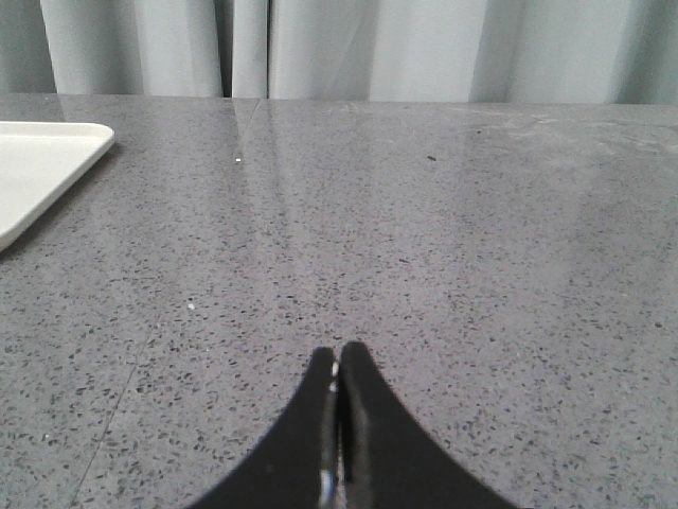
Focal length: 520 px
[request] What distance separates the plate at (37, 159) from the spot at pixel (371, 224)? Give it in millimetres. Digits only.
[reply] 268
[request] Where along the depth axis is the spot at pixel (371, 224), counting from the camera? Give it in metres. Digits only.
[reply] 0.331
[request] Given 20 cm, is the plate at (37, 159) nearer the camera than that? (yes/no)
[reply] no
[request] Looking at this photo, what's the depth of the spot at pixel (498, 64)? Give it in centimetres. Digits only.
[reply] 61.8
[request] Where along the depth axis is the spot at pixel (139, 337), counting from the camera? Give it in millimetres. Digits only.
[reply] 230
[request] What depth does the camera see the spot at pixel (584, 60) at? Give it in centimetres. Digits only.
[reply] 61.0
